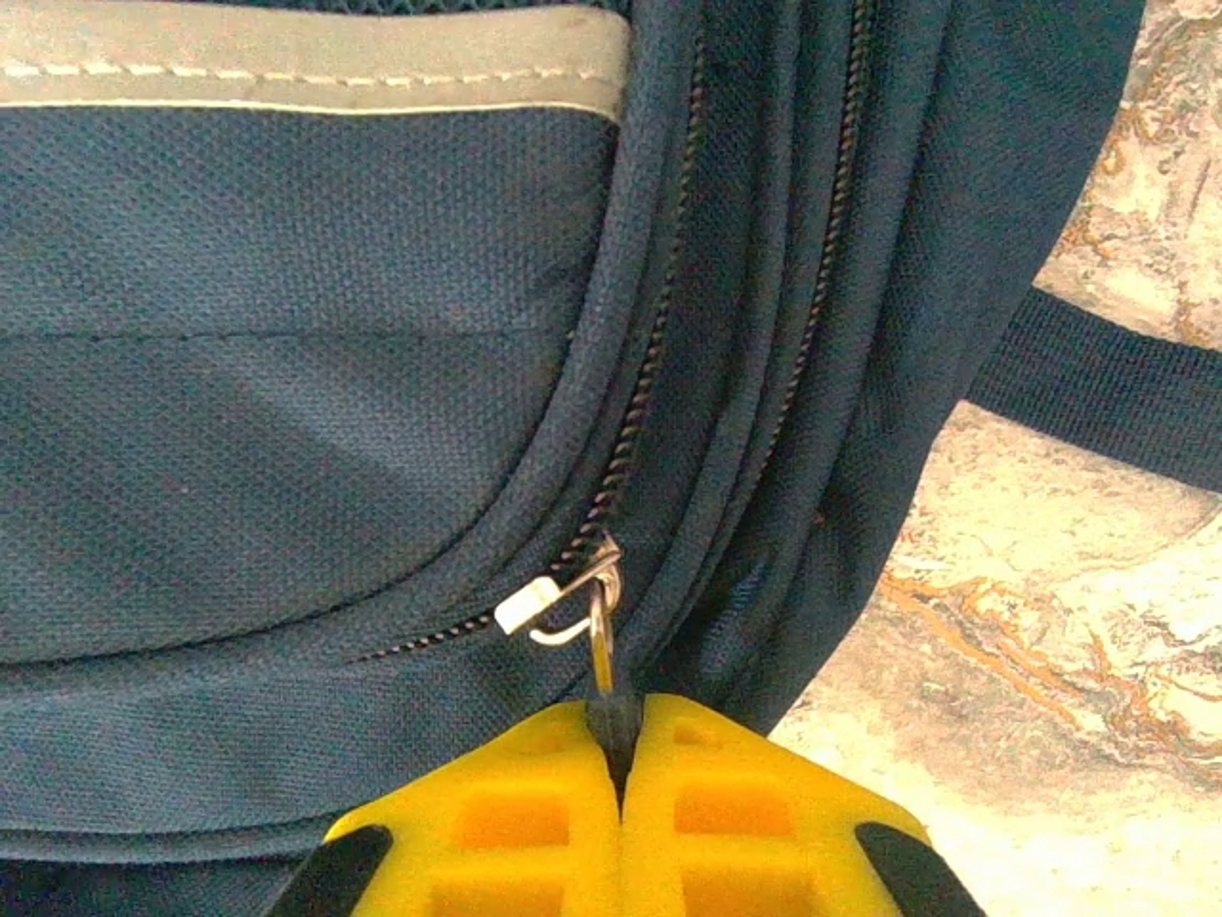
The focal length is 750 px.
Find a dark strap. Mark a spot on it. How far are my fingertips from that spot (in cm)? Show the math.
Where the fingertips would meet: pixel (622, 741), depth ≈ 9.4 cm
Dark strap: pixel (1131, 396), depth ≈ 13.6 cm
Forward = object depth - fingertip depth = 13.6 - 9.4 = 4.2 cm
Right of the fingertips ≈ 9.4 cm
Down from the fingertips ≈ -4.7 cm
Distance = √(forward² + right² + down²) = √(4.2² + 9.4² + (-4.7)²) = 11.3 cm
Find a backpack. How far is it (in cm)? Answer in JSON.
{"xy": [401, 306], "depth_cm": 7.3}
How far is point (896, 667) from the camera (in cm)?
15.2
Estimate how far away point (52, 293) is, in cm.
6.7
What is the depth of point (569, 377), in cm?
7.8
